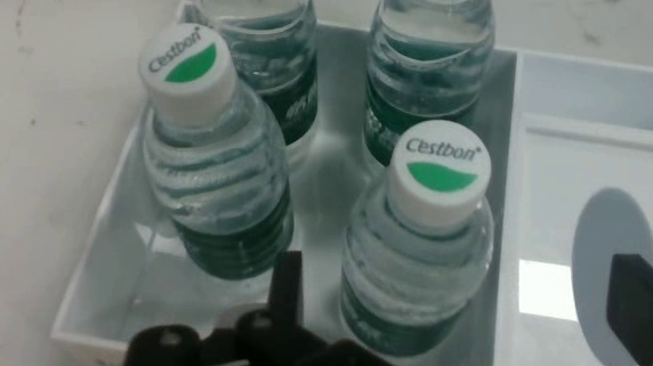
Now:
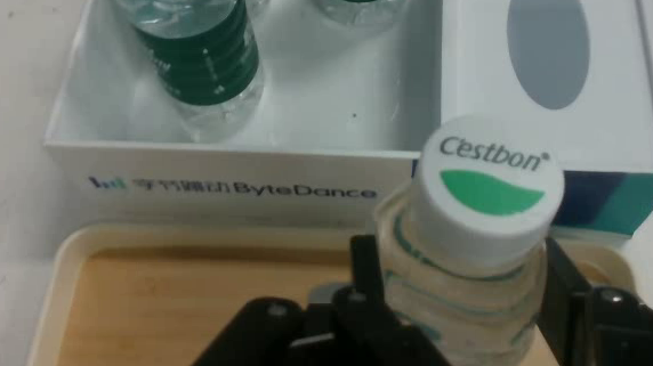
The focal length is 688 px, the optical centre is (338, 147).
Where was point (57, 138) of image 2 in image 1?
[67, 324]
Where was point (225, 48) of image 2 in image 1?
[261, 238]
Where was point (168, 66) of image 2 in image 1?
[197, 249]
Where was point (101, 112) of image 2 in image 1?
[117, 273]
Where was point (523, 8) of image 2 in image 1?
[589, 235]
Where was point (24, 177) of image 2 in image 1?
[25, 320]
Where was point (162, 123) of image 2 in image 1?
[180, 277]
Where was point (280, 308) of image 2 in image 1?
on the gripper
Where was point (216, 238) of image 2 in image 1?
out of view
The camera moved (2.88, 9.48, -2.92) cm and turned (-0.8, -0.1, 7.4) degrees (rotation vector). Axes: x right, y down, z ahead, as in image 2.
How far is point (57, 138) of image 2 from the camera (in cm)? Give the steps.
Match in image 1: (67, 324)
Lens distortion: small
Corrected for the turn = (67, 324) rotated by (0.8, 0.1, -7.4) degrees = (94, 347)
Parallax in y = 347 - 138 = 209 px
Pixels from centre = 347 - 147 = 200 px
Depth = (focal length · move down - pixels from centre · move ahead) / parallax = (688 · 9.48 - 200 · (-2.92)) / 209 = (6522.24 - (-584)) / 209 = 7106.24 / 209 = 34.0 cm
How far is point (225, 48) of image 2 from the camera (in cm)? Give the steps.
Match in image 1: (261, 238)
Lens distortion: small
Corrected for the turn = (261, 238) rotated by (0.8, 0.1, -7.4) degrees = (274, 237)
Parallax in y = 237 - 48 = 189 px
Pixels from centre = 237 - 147 = 90 px
Depth = (focal length · move down - pixels from centre · move ahead) / parallax = (688 · 9.48 - 90 · (-2.92)) / 189 = (6522.24 - (-262.8)) / 189 = 6785.04 / 189 = 35.9 cm
